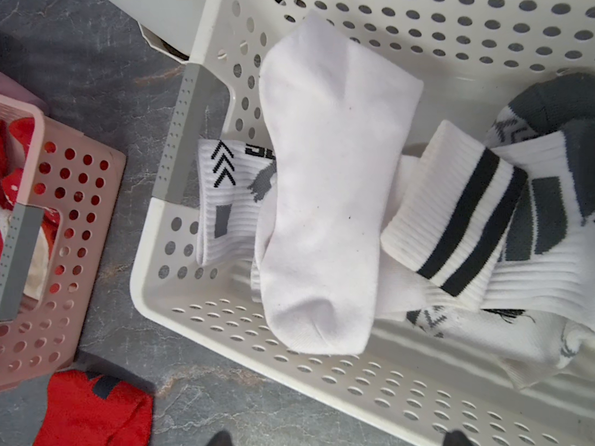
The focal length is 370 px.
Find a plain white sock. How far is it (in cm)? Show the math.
Position in the image: (329, 183)
Opposite edges: (285, 344), (350, 40)
Size in pixels = √((350 - 285)² + (344 - 40)²) = 311 px
Real size ≈ 16.1 cm
Depth = focal length × real size / size in pixels = 370 × 16.1 / 311 = 19.2 cm
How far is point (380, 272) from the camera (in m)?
0.189
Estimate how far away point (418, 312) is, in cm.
21.3
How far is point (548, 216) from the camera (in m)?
0.181
